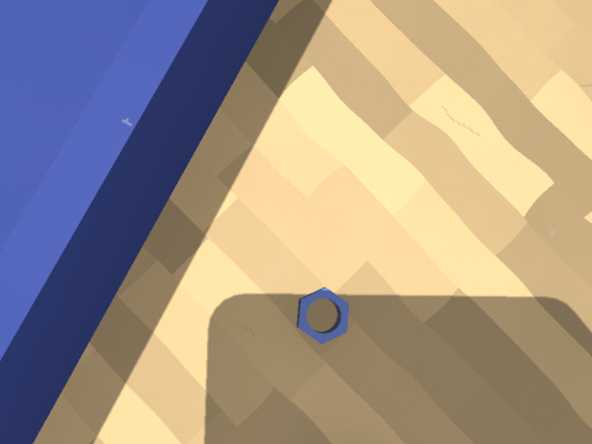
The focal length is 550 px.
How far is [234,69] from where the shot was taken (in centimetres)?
11.3

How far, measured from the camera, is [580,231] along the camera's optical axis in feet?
0.395

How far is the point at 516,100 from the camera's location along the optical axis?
123 millimetres

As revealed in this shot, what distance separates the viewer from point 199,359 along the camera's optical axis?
111 mm

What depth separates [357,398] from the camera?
112 millimetres

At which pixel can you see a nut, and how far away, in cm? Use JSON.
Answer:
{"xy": [341, 315], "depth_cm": 10.9}

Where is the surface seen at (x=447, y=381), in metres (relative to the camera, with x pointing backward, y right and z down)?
(-0.114, 0.031, 0.033)

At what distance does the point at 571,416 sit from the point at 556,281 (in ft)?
0.091

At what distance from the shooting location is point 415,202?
11.8 centimetres

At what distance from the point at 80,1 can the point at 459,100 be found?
8.3 cm

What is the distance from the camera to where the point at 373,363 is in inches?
4.47

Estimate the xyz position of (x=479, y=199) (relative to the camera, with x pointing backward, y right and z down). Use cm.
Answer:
(-11.9, 3.9, -0.5)

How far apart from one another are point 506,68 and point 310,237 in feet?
0.191

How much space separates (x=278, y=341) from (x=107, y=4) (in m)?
0.078

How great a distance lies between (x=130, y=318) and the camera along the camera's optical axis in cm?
11.1
